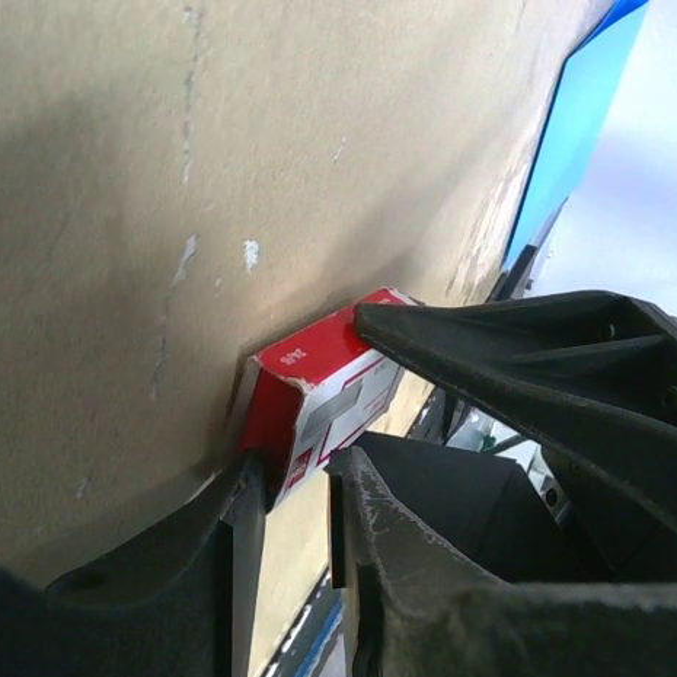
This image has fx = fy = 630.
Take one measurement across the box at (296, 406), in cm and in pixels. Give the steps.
Physical span ≈ 4.1 cm
Edge pixels: (239, 449), (372, 350)
Span in the image = √((372 - 239)² + (449 - 350)²) = 166 px
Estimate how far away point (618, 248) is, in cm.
73.5
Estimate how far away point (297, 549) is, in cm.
25.1
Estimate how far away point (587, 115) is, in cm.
50.6
